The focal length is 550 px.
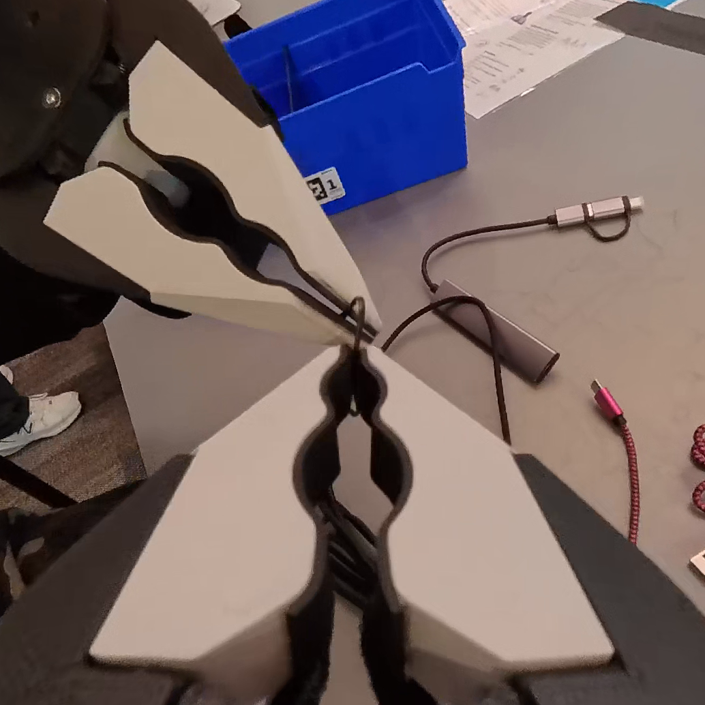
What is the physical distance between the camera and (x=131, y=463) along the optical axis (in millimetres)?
1365

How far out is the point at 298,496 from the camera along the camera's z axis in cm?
8.4

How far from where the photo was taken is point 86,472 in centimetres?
139.5

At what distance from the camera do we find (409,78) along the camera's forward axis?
43.4 cm

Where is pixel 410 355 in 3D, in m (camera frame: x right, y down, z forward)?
(0.041, 0.006, 0.386)

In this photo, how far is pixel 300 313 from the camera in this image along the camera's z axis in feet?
0.516

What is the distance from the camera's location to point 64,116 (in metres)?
0.168

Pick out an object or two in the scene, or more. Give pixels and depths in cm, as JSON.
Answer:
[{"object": "adapter plug", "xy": [596, 213], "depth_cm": 40.6}, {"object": "grey hub", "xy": [508, 333], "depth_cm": 35.3}, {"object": "blue bin", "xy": [373, 88], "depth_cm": 43.5}, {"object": "printed sheet", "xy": [551, 18], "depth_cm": 62.8}]

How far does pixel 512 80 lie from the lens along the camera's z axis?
1.887 feet

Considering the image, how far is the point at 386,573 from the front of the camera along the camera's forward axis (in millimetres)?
73

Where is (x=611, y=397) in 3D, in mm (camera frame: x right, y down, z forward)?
(144, 28, 304)
